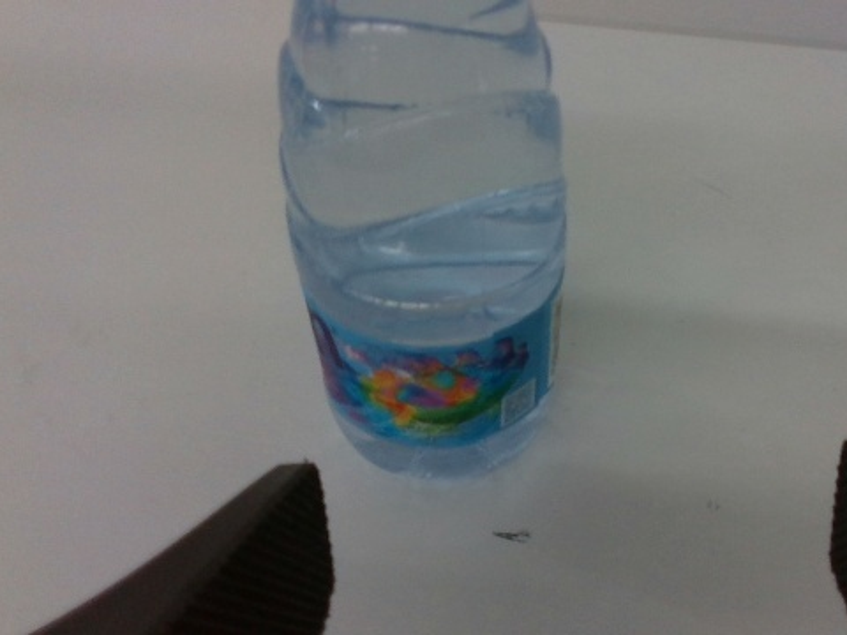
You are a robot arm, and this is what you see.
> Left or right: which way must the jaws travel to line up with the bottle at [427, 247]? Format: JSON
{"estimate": "left"}
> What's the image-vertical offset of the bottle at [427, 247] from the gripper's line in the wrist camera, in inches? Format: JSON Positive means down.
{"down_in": -1.1}
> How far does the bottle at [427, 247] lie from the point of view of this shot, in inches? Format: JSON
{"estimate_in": 6.7}
